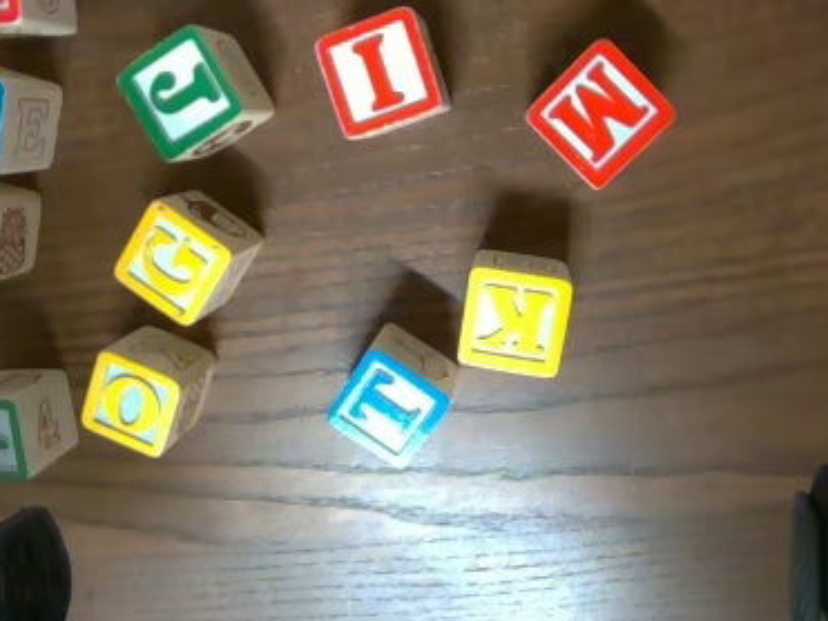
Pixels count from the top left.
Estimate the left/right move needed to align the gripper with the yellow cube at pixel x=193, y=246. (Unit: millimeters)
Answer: 68 mm to the left.
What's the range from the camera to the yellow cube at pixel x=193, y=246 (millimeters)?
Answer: Around 223 mm.
